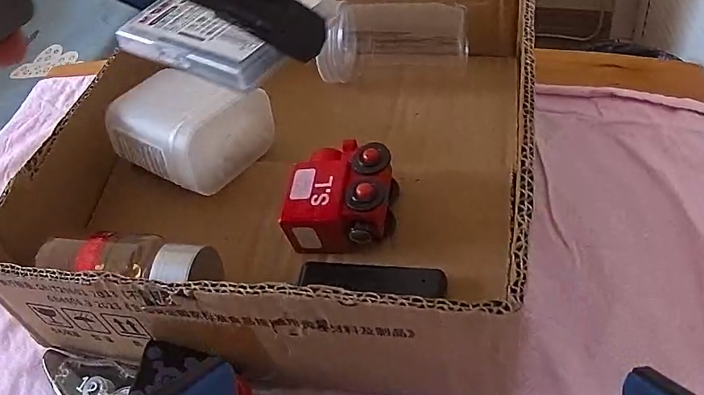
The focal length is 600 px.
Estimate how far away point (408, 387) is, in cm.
23.8
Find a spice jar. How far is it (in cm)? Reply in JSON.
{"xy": [130, 259], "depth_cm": 23.9}
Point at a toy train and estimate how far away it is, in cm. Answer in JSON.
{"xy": [344, 197], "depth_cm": 27.3}
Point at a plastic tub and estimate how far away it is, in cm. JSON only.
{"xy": [191, 133], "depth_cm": 28.3}
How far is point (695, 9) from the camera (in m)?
0.956
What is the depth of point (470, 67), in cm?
38.3
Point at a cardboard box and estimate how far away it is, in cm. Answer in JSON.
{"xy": [324, 322], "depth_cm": 20.5}
